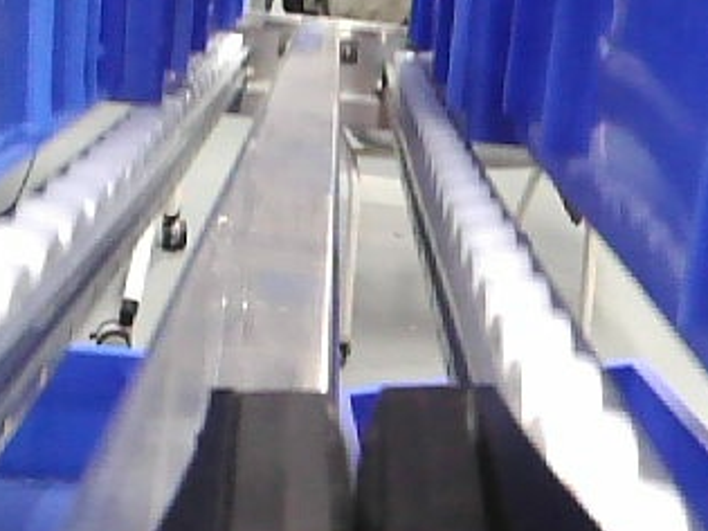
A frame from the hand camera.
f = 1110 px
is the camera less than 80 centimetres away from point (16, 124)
yes
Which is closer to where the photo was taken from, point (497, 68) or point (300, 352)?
point (300, 352)
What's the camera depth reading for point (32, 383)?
34.1 centimetres
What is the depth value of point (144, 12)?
60.5 centimetres
